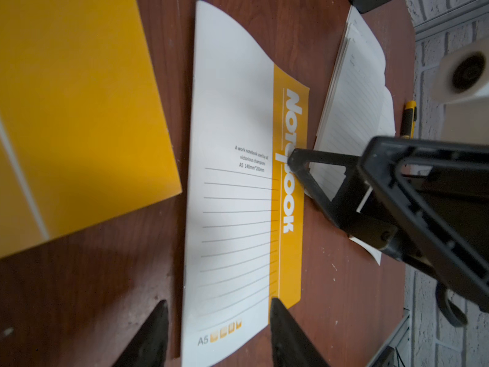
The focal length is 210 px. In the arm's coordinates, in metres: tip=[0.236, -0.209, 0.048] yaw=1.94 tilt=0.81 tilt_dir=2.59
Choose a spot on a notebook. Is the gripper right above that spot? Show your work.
Notebook: at (248, 110)
Spot straight below the gripper: (183, 279)
Error right in the image ~ 0.056 m
Error up in the image ~ 0.105 m
Image right, in the arm's axes = (cos(yaw), sin(yaw)) = (cos(1.94), sin(1.94)) = (-0.361, 0.933)
Image up, in the arm's axes = (-sin(yaw), cos(yaw)) = (-0.933, -0.361)
Move = error right * image right + error up * image up = 0.056 * (-0.361, 0.933) + 0.105 * (-0.933, -0.361) = (-0.118, 0.014) m
Goal = tip + move = (0.236, -0.209) + (-0.118, 0.014) = (0.118, -0.195) m
Distance to move = sqrt((-0.118)**2 + 0.014**2) = 0.119 m
Lined up (within 0.02 m)? 0.119 >= 0.02, so no
